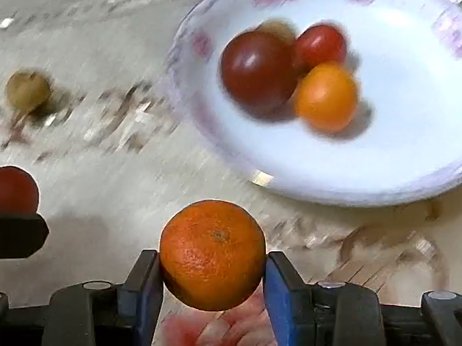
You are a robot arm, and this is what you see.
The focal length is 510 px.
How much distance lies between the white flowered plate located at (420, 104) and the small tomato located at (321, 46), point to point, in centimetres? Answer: 6.2
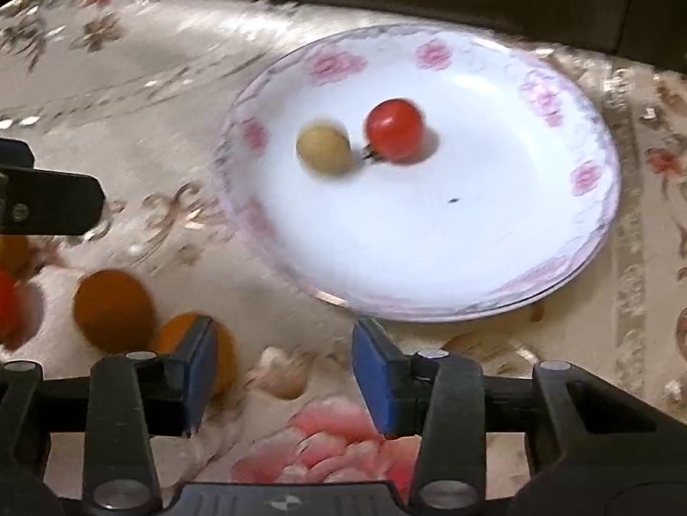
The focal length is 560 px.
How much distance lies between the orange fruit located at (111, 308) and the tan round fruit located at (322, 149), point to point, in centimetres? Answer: 11.8
